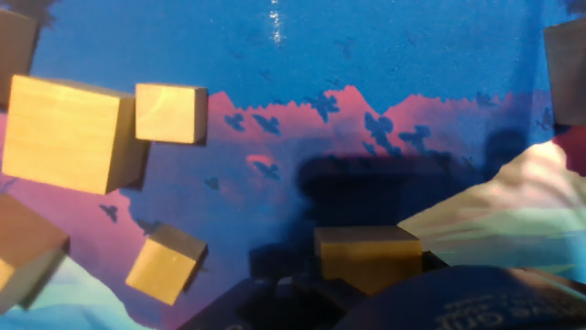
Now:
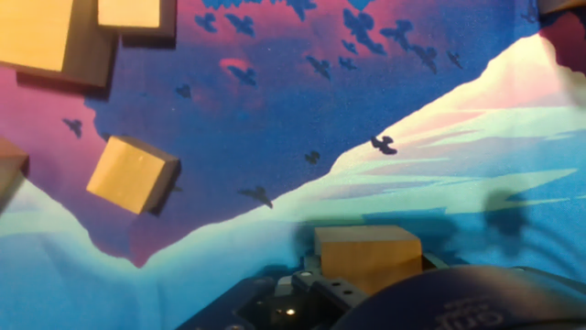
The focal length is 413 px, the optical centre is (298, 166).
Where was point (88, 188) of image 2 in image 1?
[126, 281]
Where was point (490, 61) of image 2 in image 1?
[502, 165]
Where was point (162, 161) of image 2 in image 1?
[193, 261]
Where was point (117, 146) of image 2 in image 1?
[153, 246]
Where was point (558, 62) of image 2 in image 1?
[567, 168]
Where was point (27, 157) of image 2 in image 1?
[68, 237]
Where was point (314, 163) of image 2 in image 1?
hidden
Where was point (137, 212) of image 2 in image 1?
[171, 303]
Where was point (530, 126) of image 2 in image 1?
[535, 226]
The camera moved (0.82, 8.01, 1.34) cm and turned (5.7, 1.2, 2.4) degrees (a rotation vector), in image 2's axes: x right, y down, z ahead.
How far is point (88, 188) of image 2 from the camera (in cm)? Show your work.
In image 1: (126, 281)
Lens distortion: small
Corrected for the turn = (126, 281) rotated by (-5.7, -1.2, -2.4) degrees = (116, 336)
Shift in y = 336 - 188 = 148 px
Pixels from centre = 336 - 166 = 170 px
Depth = (focal length * move down - pixels from centre * move ahead) / shift = (413 * 8.01 - 170 * 1.34) / 148 = (3308.13 - 227.8) / 148 = 3080.33 / 148 = 20.8 cm
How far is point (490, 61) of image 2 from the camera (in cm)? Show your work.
In image 1: (502, 165)
Lens distortion: small
Corrected for the turn = (502, 165) rotated by (-5.7, -1.2, -2.4) degrees = (493, 198)
Shift in y = 198 - 61 = 137 px
Pixels from centre = 198 - 166 = 32 px
Depth = (focal length * move down - pixels from centre * move ahead) / shift = (413 * 8.01 - 32 * 1.34) / 137 = (3308.13 - 42.88) / 137 = 3265.25 / 137 = 23.8 cm
